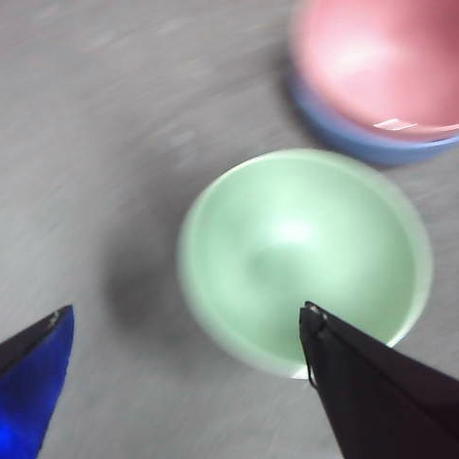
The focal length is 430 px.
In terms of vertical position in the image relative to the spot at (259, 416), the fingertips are further up.
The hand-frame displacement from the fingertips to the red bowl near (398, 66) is 18.4 cm right, 7.2 cm up and 29.4 cm forward.
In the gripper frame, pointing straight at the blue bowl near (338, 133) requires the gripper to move up.
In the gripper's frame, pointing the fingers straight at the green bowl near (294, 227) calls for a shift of 8.5 cm right and 4.8 cm down.
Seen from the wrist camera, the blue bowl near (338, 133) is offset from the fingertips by 11.1 cm right.
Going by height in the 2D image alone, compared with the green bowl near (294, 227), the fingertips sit lower.
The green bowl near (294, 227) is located 23.4 cm from the end effector's fingertips.
